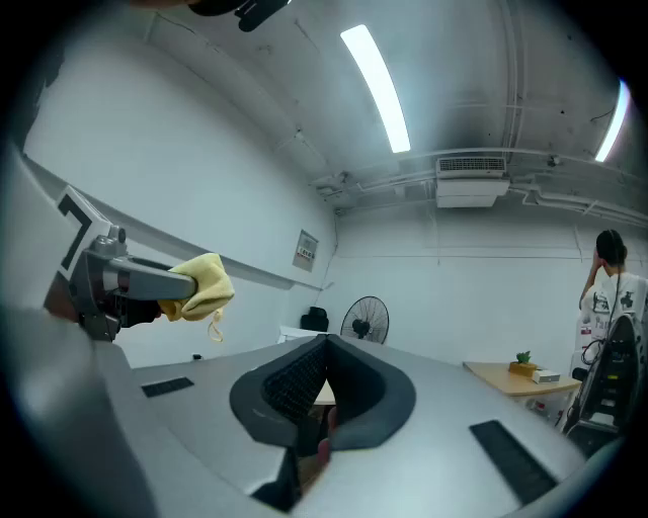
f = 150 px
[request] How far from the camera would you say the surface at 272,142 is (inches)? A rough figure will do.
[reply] Around 64 in.
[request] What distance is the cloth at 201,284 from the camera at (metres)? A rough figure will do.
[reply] Around 0.15 m.
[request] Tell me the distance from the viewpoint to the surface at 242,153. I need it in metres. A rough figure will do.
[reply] Around 1.33 m.
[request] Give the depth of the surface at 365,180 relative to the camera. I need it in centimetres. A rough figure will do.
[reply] Around 223 cm.
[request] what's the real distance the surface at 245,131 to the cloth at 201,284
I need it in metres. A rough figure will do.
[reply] Around 2.03 m.
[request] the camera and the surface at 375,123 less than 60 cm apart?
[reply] No.
